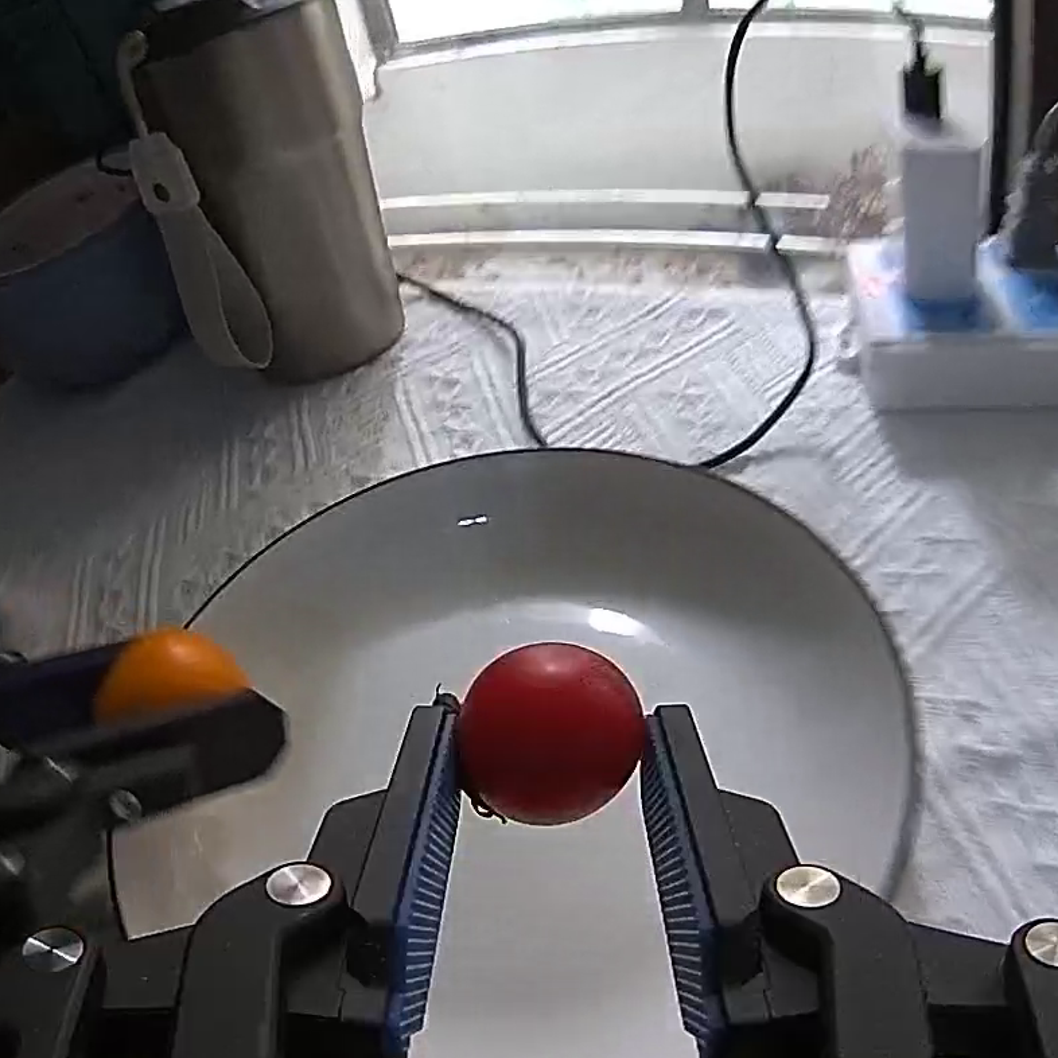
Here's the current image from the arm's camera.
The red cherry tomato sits 0.110 m from the camera.
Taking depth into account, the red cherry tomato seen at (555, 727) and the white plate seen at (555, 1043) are 0.075 m apart.
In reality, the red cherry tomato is 0.026 m wide.
